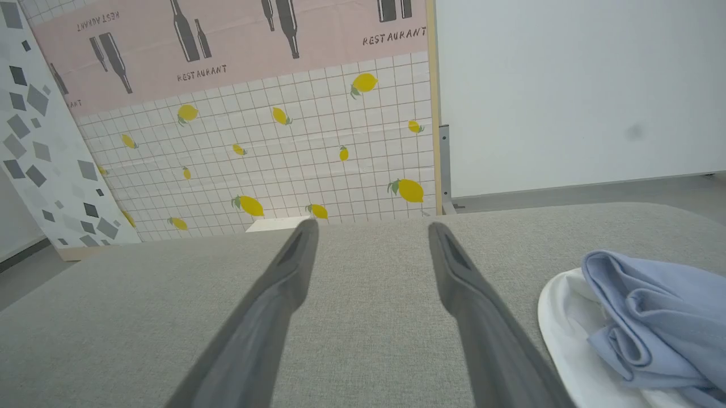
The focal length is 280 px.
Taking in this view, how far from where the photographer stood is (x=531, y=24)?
763 millimetres

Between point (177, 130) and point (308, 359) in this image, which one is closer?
point (308, 359)

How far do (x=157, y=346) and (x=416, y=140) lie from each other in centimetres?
70.1

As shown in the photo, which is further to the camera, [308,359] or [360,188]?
[360,188]

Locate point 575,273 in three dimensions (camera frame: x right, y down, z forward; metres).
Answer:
(0.191, 0.063, 0.245)

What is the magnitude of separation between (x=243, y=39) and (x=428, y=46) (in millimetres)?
482

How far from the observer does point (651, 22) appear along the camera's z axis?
2.364 feet

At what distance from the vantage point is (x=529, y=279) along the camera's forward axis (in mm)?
277

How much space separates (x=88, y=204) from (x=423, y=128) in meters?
1.276

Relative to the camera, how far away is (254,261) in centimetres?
37.5

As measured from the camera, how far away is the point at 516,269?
11.47 inches

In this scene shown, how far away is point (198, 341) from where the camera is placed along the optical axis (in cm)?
25.6

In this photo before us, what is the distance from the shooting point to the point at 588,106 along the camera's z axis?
2.728 ft

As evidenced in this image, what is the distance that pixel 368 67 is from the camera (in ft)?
2.360

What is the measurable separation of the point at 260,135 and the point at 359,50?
37.7 cm

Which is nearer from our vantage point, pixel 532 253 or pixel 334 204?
pixel 532 253

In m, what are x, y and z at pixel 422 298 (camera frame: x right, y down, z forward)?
(0.059, 0.094, 0.274)

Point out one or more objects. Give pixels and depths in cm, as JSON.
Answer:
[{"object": "garment", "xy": [653, 317], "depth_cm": 16.0}]
